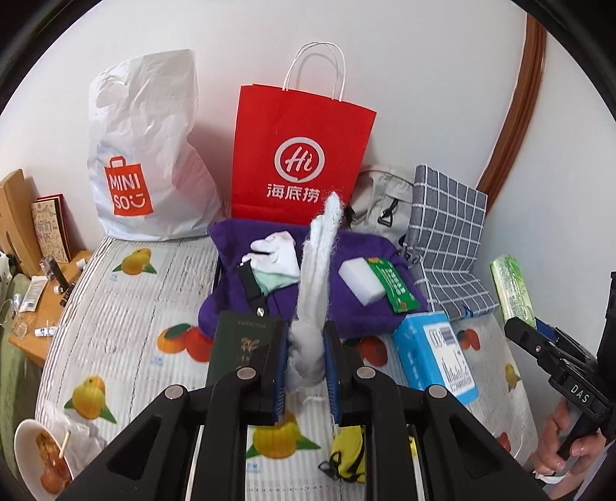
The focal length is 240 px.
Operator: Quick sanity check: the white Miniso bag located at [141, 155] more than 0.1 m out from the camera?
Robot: Yes
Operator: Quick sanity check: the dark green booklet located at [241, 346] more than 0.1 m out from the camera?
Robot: Yes
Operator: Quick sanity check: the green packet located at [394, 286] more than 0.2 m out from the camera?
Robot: Yes
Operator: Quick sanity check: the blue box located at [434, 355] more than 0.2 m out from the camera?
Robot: Yes
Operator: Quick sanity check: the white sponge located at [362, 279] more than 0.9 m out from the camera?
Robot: No
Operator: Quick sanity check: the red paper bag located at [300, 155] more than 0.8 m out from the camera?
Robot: No
